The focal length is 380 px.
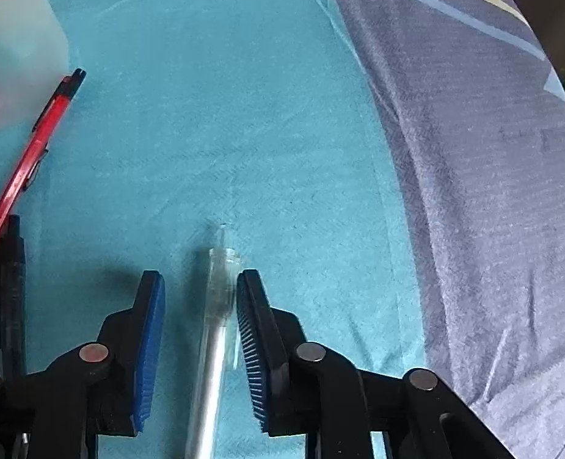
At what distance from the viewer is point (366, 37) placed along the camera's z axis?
0.172m

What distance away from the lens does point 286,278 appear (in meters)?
0.137

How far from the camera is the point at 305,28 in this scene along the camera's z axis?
169mm

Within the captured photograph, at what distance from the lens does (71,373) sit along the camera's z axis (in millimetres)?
67

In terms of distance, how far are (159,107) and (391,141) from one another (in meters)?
0.102

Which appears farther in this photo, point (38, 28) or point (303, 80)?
point (303, 80)

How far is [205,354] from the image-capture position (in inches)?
4.86

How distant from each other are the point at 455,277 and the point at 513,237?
0.040 metres

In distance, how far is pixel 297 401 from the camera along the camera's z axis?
7.8 cm

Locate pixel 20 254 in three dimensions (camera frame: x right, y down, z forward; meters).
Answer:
(-0.101, 0.013, 0.122)

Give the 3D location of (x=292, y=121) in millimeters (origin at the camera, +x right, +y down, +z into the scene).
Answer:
(5, -45, 155)

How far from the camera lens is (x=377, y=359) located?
13.1cm

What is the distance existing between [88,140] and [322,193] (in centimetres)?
10.2

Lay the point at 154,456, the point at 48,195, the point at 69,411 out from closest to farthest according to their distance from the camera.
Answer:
the point at 69,411
the point at 154,456
the point at 48,195

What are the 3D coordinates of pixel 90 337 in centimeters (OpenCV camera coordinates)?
(-6.9, 4.2, 12.2)

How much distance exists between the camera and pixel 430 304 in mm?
139

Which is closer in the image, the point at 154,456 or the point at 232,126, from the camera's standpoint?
the point at 154,456

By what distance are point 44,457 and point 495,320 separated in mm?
159

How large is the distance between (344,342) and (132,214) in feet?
0.307

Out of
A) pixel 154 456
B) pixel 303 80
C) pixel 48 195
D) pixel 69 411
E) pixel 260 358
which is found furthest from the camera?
pixel 303 80

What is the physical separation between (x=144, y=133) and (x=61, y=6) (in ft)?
0.362

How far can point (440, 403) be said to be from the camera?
0.233 ft
